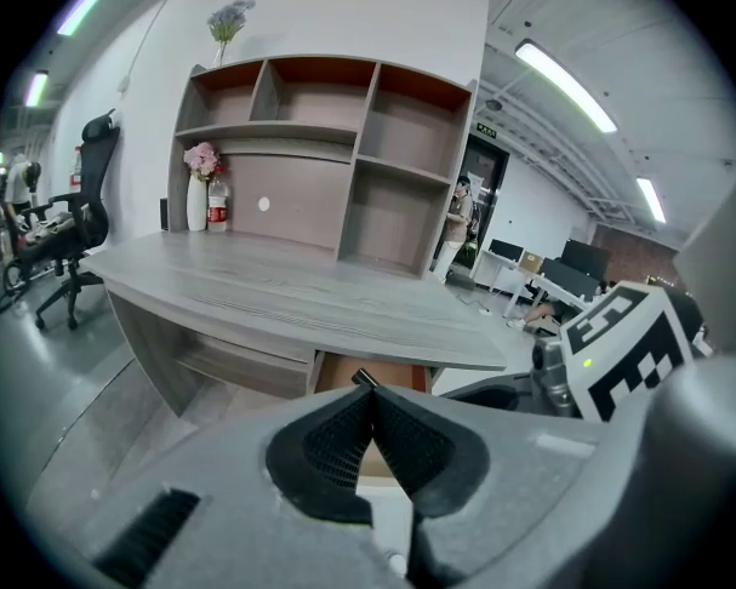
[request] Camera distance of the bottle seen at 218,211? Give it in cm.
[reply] 50 centimeters
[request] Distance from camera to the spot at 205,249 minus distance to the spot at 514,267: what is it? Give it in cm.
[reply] -184 centimeters
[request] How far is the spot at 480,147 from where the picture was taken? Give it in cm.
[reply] 250 centimeters
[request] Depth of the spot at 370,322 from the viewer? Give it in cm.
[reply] 26 centimeters
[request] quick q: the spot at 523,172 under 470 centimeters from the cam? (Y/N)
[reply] Y
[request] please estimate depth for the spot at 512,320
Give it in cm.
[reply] 223 centimeters
